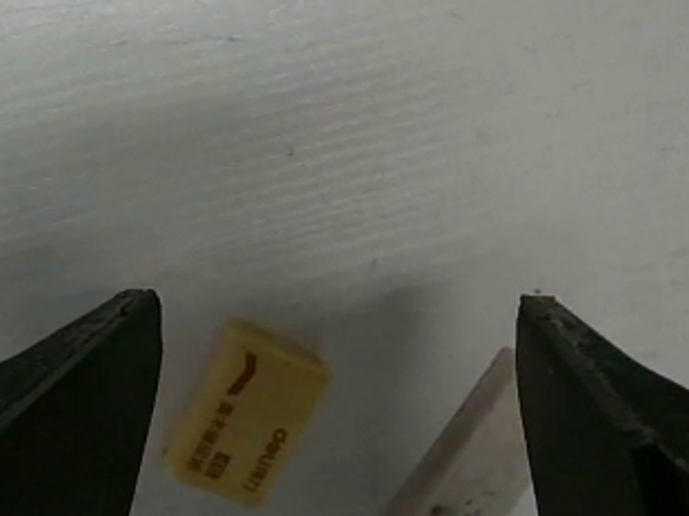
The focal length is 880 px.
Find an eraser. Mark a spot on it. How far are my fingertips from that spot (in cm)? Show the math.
Where the fingertips would meet: at (334, 313), depth ~ 14.9 cm
Eraser: at (232, 445), depth ~ 17.4 cm
Forward = object depth - fingertip depth = 17.4 - 14.9 = 2.5 cm
Right of the fingertips ~ -2.1 cm
Down from the fingertips ~ 2.9 cm
Straight-line distance = sqrt(forward**2 + right**2 + down**2) = sqrt(2.5**2 + (-2.1)**2 + 2.9**2) = 4.4 cm
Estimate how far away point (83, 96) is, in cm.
16.4
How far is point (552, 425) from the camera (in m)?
0.12
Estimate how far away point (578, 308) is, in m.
0.20
